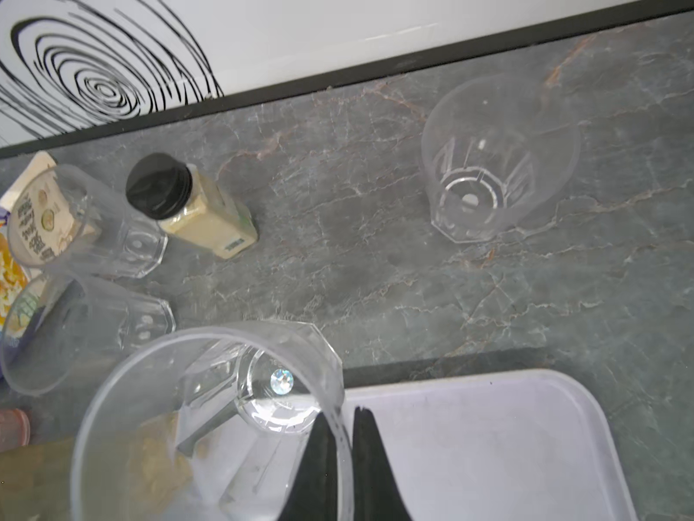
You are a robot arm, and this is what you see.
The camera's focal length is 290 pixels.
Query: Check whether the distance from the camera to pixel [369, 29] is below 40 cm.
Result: Yes
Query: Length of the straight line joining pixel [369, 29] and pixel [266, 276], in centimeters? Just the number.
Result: 25.7
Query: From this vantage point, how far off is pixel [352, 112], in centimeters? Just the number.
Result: 29.7
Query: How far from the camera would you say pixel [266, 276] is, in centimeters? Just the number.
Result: 27.8
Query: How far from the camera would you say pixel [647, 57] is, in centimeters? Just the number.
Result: 25.0
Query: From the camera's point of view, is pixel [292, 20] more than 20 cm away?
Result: Yes
